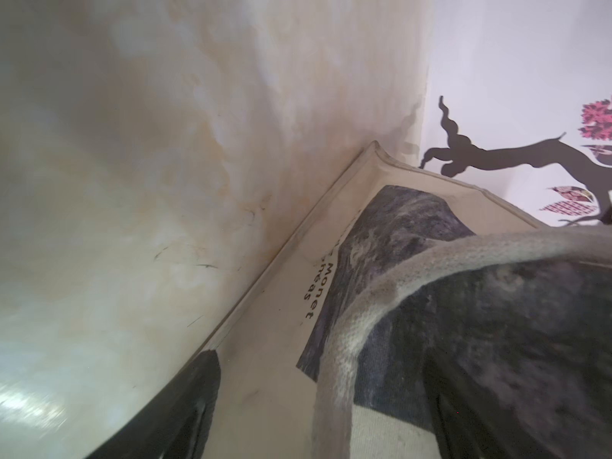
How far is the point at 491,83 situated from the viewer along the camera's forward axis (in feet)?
1.533

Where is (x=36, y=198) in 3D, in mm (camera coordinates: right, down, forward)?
(-105, -12, 106)

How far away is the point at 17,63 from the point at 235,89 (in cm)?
9.3

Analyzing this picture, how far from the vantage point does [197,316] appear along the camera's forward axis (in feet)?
0.623

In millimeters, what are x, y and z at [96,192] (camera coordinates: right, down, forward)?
(-94, -16, 121)

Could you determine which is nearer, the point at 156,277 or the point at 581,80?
the point at 156,277

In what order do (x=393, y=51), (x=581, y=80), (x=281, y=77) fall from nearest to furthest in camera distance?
1. (x=281, y=77)
2. (x=393, y=51)
3. (x=581, y=80)

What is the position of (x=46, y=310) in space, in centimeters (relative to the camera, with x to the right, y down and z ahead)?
(-11.3, 3.3, 12.0)

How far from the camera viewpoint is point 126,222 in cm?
13.5

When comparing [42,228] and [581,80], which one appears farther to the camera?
[581,80]

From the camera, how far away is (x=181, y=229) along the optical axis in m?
0.159

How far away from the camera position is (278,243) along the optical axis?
9.53 inches

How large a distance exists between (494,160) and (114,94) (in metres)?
0.683

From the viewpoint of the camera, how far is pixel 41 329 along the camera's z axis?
0.121 m

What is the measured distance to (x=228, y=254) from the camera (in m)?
0.197

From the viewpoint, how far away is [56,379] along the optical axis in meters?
0.132

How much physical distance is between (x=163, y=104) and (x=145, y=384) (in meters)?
0.159

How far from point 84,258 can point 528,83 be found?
2.135 feet

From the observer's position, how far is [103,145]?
117 millimetres

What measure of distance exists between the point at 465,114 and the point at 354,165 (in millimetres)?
389

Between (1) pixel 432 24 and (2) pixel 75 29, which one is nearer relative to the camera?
(2) pixel 75 29

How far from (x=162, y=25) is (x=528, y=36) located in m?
0.560

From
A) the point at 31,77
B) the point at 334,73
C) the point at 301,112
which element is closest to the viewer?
the point at 31,77
